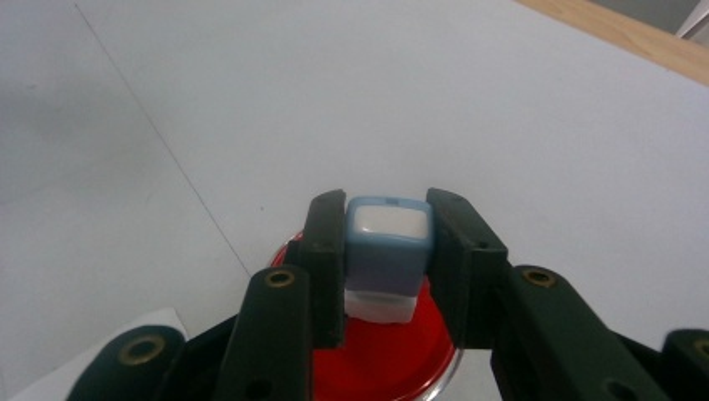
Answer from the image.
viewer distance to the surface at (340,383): 12.1 cm
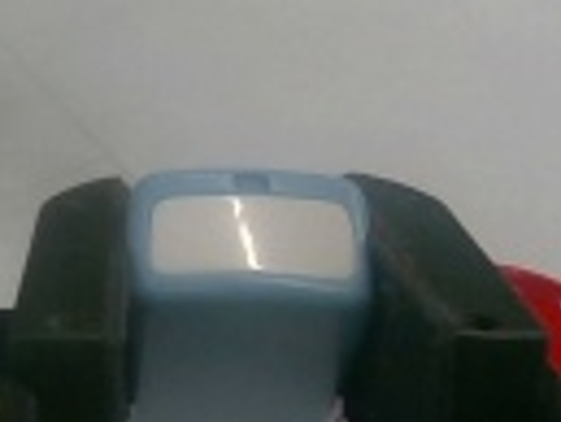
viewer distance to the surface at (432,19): 40.2 cm
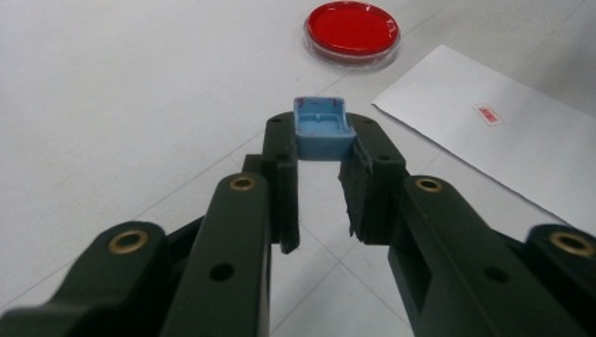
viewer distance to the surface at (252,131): 20.2 cm
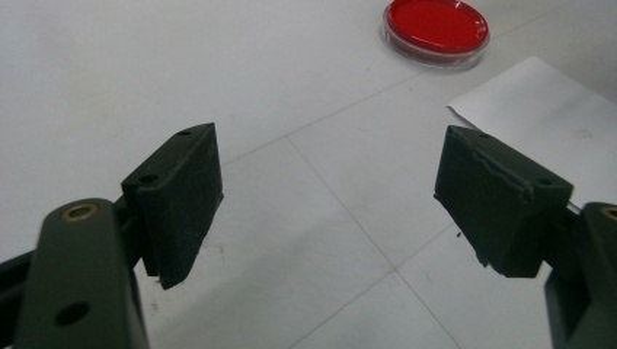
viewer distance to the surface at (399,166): 17.6 cm
